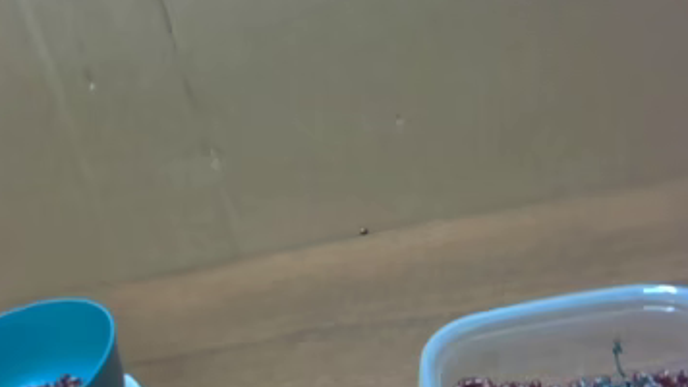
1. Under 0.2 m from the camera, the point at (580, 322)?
No
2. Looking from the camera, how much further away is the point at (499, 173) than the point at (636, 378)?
0.272 m
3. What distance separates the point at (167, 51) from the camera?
0.597 m
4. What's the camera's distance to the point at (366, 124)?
0.624 m
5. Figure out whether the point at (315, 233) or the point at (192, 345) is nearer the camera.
The point at (192, 345)
